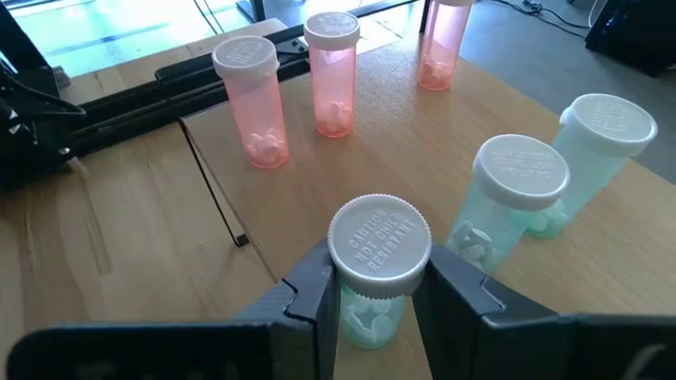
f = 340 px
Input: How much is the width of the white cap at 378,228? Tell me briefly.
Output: Measured across, the white cap at 378,228 comes to 2.6 cm.
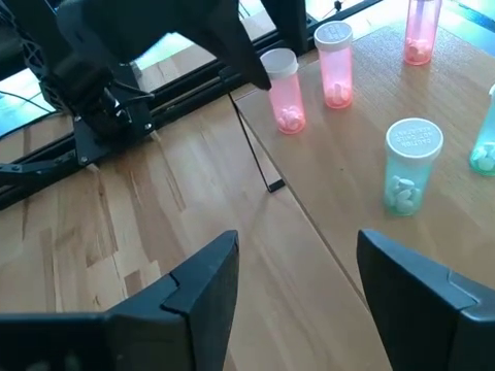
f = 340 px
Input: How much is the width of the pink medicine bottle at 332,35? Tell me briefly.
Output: Measured across, the pink medicine bottle at 332,35 comes to 2.2 cm.
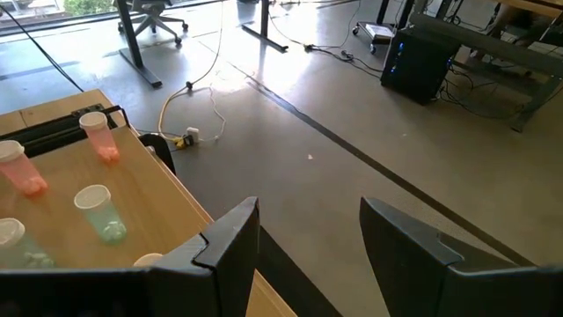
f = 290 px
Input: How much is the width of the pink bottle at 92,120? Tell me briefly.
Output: Measured across, the pink bottle at 92,120 comes to 2.4 cm.
